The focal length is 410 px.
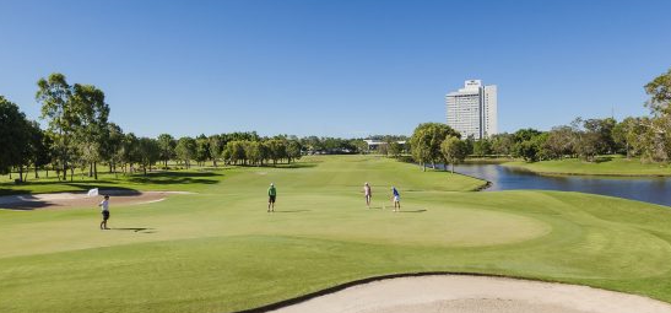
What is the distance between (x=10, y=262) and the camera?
51.1 feet

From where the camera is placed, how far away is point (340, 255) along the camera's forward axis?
17050mm

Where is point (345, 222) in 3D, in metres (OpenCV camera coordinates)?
(0.54, 4.02, 25.00)

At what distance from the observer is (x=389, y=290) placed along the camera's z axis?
13732mm

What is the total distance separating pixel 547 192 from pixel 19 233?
4267 centimetres

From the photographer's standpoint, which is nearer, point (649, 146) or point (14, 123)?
point (649, 146)

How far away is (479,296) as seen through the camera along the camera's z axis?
532 inches

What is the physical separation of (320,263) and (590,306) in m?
8.90

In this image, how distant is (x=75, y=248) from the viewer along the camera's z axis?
18.4m

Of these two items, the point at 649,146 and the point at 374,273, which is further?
the point at 649,146

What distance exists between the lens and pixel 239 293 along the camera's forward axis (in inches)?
495

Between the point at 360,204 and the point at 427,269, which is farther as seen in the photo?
the point at 360,204

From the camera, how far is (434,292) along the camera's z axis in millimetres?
13682

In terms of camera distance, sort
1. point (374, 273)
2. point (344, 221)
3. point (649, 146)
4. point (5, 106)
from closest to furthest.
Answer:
point (374, 273)
point (344, 221)
point (649, 146)
point (5, 106)

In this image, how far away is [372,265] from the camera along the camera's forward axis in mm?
15874

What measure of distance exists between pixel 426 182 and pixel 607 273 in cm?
6442

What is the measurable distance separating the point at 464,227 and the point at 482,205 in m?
12.5

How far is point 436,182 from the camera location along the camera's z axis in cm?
7889

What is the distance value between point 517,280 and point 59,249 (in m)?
19.4

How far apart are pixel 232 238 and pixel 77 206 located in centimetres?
3171

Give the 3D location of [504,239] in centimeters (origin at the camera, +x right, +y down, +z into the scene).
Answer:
(835, 415, 2088)

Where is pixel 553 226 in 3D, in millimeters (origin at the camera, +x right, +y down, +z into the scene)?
(12690, 4100, 24731)

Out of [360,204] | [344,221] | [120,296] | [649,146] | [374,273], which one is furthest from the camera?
[649,146]
